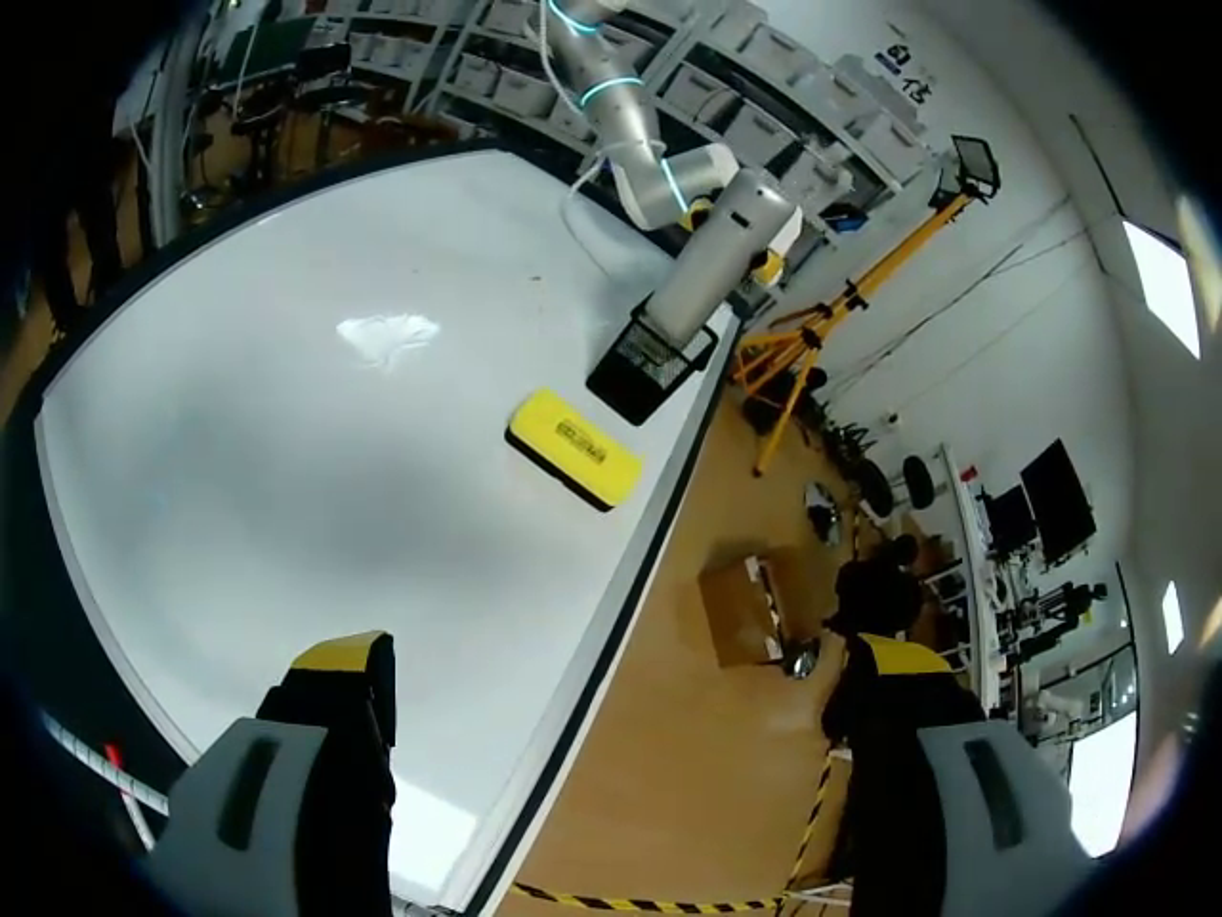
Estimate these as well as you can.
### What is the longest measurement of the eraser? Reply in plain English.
Looks like 11.4 cm.

